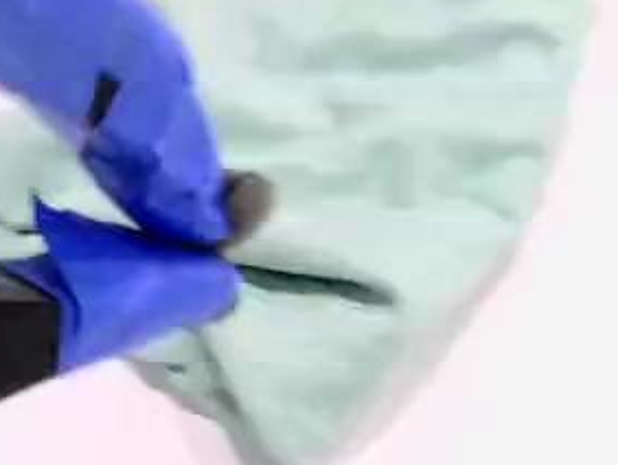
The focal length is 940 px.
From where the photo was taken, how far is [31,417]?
221 mm

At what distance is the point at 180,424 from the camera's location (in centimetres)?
21.4

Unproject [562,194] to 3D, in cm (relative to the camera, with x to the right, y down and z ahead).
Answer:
(6.7, -1.1, 25.1)

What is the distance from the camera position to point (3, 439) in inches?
8.57

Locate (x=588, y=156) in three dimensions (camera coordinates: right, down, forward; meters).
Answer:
(0.076, -0.023, 0.260)

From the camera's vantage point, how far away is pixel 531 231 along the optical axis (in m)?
0.243

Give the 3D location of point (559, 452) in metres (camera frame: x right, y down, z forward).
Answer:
(0.052, 0.051, 0.195)

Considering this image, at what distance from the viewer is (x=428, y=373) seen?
214 millimetres

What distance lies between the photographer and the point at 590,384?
20.6 cm

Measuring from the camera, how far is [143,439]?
8.35 inches

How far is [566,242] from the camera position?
9.37 inches

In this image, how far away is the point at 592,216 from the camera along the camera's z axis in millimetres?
244
